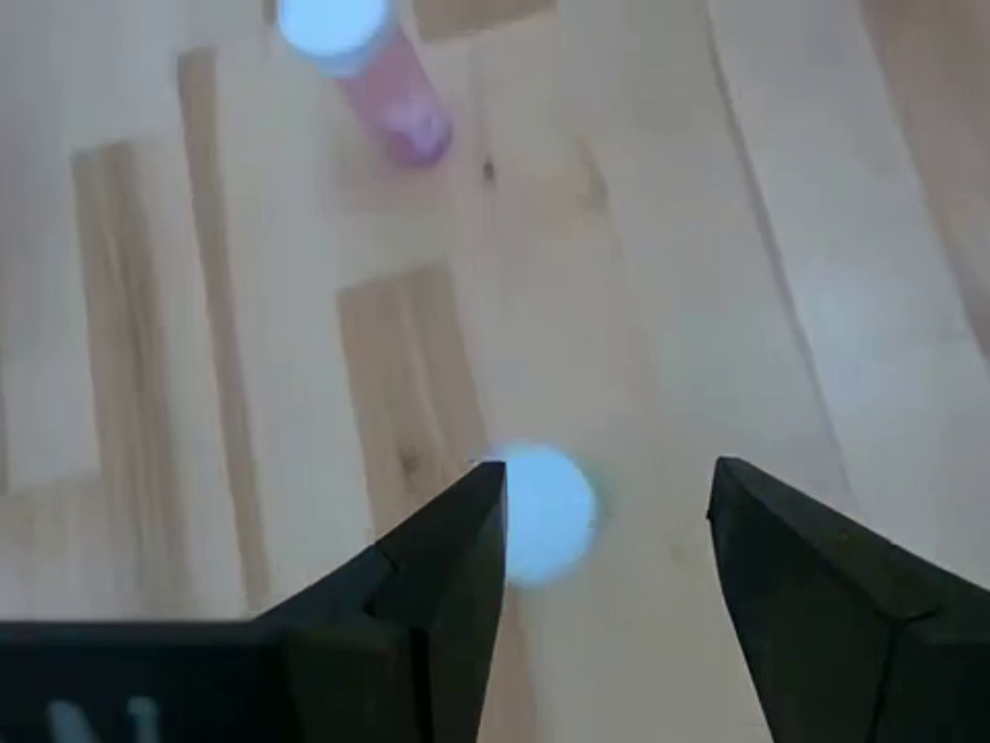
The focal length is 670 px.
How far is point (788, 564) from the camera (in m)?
0.077
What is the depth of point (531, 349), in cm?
19.6
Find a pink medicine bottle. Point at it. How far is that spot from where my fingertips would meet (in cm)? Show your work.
Where the fingertips would meet: at (615, 486), depth ≈ 10.9 cm
Pink medicine bottle: at (345, 31), depth ≈ 15.3 cm
Ahead = object depth - fingertip depth = 15.3 - 10.9 = 4.4 cm
Right of the fingertips ≈ -5.8 cm
Down from the fingertips ≈ -9.8 cm
Distance = sqrt(ahead^2 + right^2 + down^2) = sqrt(4.4^2 + (-5.8)^2 + (-9.8)^2) = 12.2 cm
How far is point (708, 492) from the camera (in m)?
0.181
